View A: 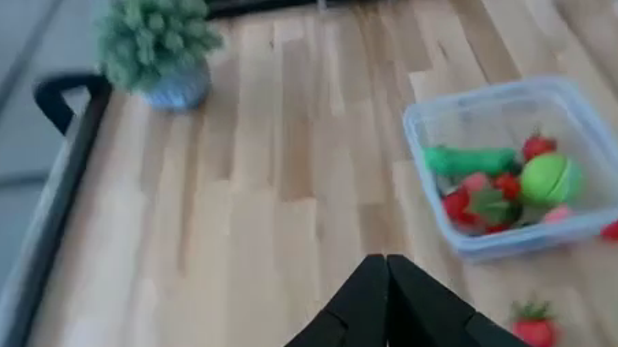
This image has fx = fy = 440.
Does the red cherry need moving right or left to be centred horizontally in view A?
Left
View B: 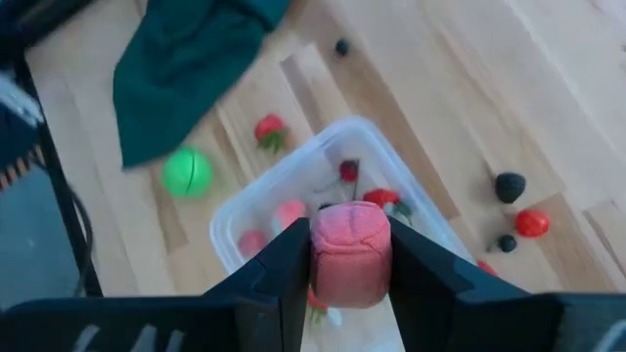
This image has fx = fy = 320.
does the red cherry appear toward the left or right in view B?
Right
